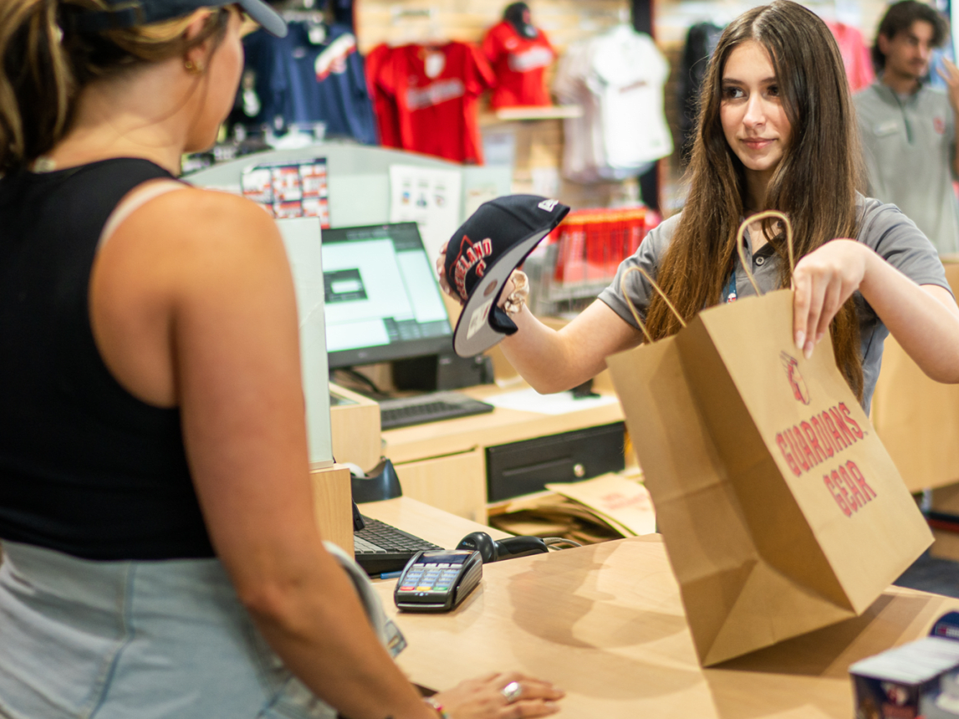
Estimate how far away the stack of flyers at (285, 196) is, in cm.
375.8
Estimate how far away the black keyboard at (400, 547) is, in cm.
208.8
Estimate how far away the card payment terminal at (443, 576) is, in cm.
169.2
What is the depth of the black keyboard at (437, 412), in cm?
327.5
